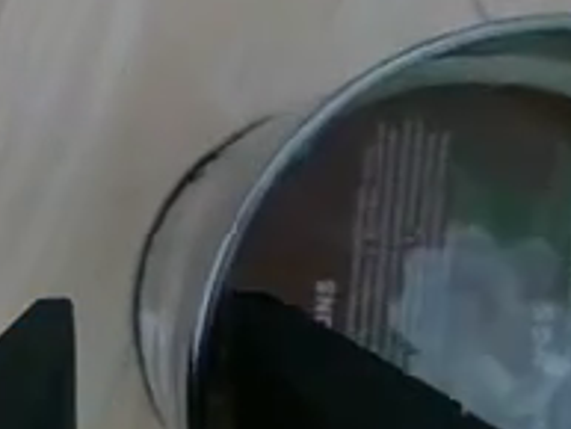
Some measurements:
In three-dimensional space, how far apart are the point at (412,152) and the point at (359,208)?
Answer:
0.4 in.
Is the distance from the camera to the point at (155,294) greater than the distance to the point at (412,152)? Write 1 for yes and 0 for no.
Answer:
1
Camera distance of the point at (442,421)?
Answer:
3.1 in.
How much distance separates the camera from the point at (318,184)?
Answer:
4.4 in.
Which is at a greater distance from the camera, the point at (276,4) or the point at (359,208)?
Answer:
The point at (276,4).
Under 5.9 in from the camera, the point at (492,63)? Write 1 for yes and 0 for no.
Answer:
1
